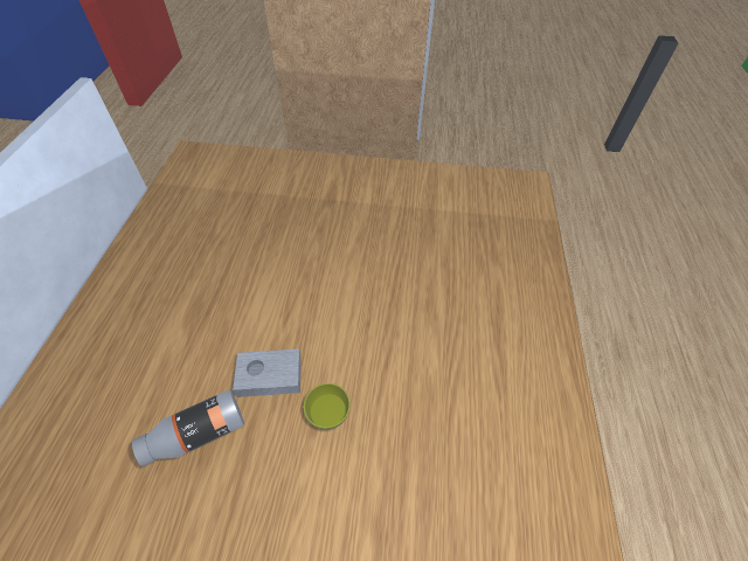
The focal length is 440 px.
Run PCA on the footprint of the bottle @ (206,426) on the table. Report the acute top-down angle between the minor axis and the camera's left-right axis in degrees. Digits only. 61
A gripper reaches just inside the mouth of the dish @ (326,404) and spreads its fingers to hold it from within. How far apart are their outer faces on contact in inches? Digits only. 2.0
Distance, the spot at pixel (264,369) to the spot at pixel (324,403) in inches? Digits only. 3.2
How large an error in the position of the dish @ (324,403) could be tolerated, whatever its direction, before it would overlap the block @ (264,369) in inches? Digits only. 0.6
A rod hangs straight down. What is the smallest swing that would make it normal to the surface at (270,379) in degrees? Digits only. 0
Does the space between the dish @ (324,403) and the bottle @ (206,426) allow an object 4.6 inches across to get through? no
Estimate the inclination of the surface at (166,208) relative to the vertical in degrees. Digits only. 90
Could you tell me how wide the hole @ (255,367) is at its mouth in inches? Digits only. 0.8
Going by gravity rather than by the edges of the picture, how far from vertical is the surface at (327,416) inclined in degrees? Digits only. 90
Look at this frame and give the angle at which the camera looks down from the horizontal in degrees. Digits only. 52
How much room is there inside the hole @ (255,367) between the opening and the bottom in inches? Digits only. 0.4
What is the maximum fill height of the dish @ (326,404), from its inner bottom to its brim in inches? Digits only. 0.7
